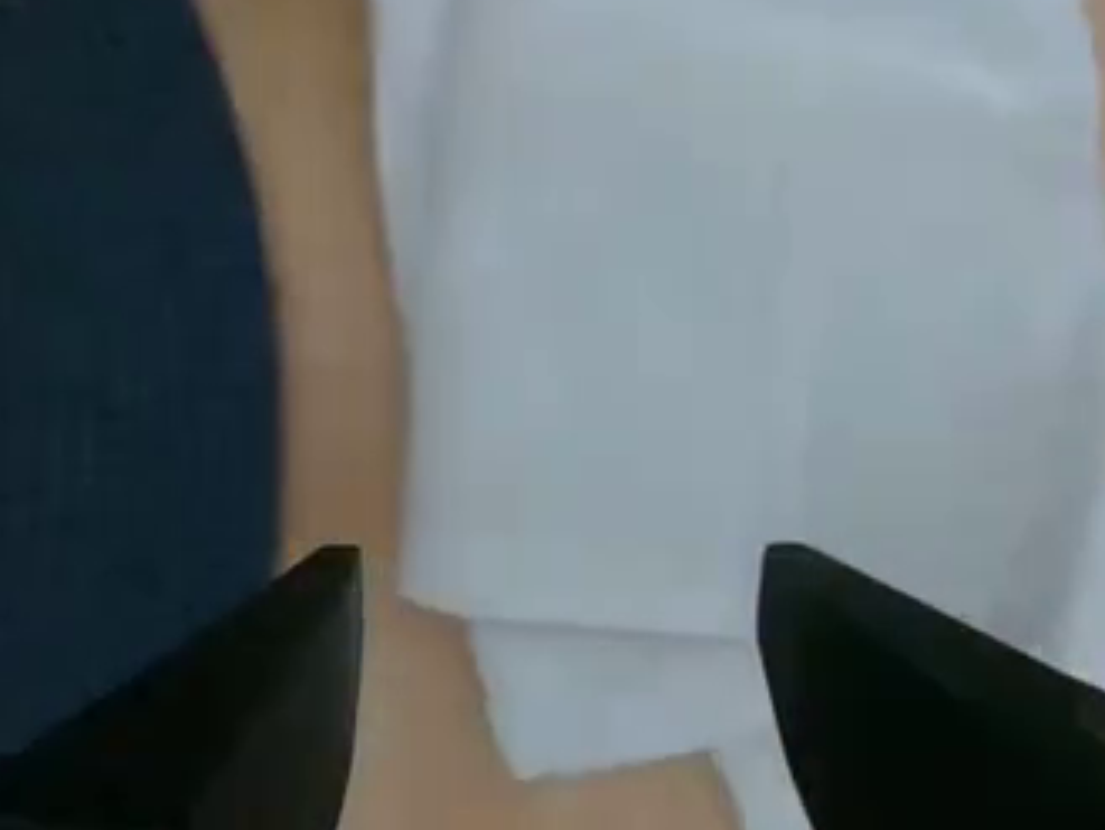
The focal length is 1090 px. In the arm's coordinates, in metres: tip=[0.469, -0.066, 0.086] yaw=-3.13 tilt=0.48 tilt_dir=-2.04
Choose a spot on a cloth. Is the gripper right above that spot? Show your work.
Cloth: pixel (743, 199)
Where the gripper would land: (400, 528)
Error right in the picture ~ 0.067 m
Error up in the picture ~ 0.062 m
Picture right, in the arm's axes = (cos(yaw), sin(yaw)) = (cos(-3.13), sin(-3.13)) = (-1.000, -0.012)
Picture up, in the arm's axes = (-sin(yaw), cos(yaw)) = (0.012, -1.000)
Move = error right * picture right + error up * picture up = 0.067 * (-1.000, -0.012) + 0.062 * (0.012, -1.000) = (-0.066, -0.063) m
New position = tip + move = (0.469, -0.066) + (-0.066, -0.063) = (0.403, -0.129) m
Distance to move = sqrt((-0.066)**2 + (-0.063)**2) = 0.091 m
Lined up (within 0.02 m)? 0.091 >= 0.02, so no
